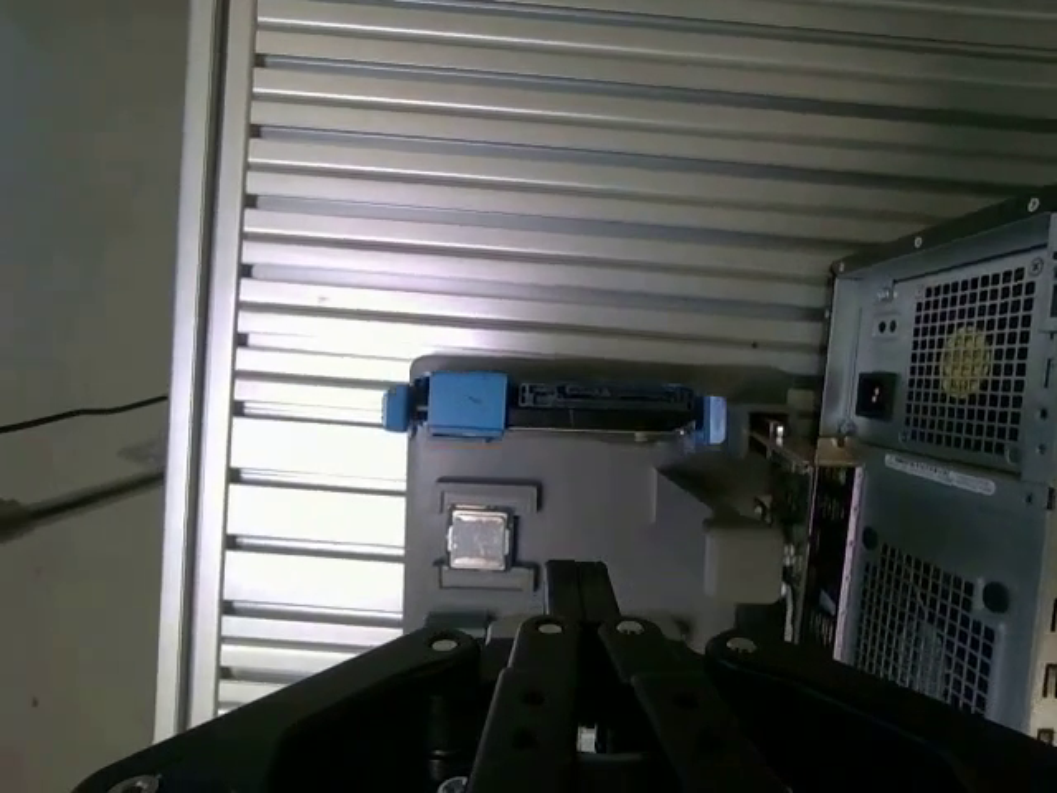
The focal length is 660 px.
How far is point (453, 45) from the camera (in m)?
0.367
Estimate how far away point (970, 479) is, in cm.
24.6
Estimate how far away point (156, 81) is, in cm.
112.1
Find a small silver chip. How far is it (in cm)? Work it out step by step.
Location: (479, 532)
Edge pixels: (447, 537), (508, 540)
Apparent size = sqrt((508 - 447)^2 + (540 - 537)^2) = 61 px
True size ≈ 3.4 cm
Distance from the camera = focal length * true size / apparent size = 660 * 3.4 / 61 = 36.8 cm
